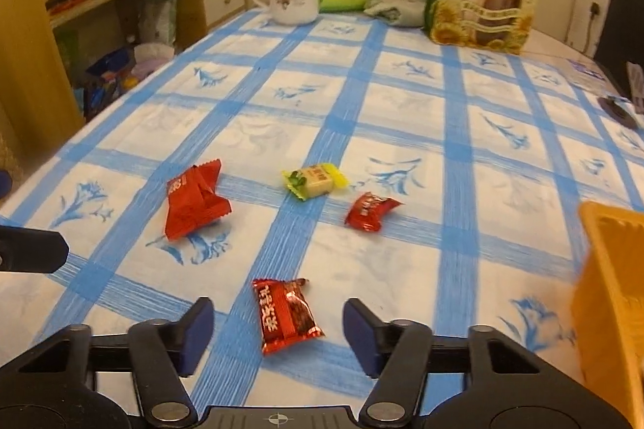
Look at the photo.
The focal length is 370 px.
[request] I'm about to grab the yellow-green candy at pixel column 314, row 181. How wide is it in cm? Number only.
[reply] 2.5
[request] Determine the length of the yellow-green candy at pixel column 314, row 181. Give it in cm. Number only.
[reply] 4.5
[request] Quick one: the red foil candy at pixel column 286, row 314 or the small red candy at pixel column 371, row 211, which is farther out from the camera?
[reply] small red candy
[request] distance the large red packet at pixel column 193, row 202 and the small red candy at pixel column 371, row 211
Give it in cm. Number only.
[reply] 11.9
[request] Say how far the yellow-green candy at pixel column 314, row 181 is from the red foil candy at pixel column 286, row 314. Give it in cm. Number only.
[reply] 11.0
